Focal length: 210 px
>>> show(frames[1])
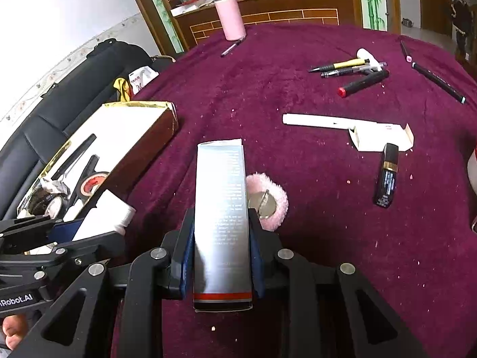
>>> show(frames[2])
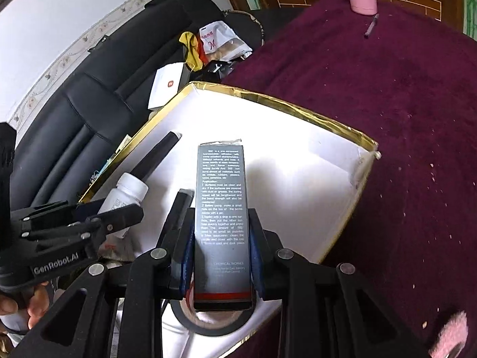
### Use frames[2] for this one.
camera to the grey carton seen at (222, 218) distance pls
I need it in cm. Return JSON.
{"answer_cm": 10.0}

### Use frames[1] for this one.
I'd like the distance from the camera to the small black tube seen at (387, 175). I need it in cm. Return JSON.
{"answer_cm": 14.9}

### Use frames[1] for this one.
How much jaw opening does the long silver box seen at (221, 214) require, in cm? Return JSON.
{"answer_cm": 2.7}

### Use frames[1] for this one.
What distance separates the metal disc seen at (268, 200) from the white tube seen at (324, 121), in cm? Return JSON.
{"answer_cm": 13.6}

